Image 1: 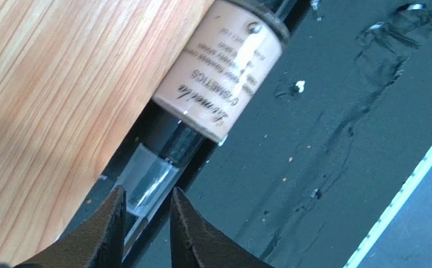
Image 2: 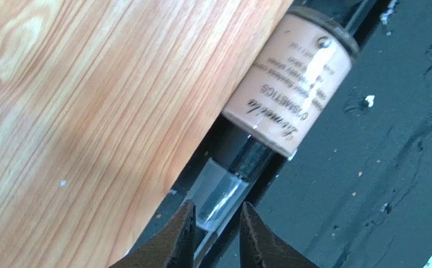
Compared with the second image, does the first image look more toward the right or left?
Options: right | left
right
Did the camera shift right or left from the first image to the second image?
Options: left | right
left
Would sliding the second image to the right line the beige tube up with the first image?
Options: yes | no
no
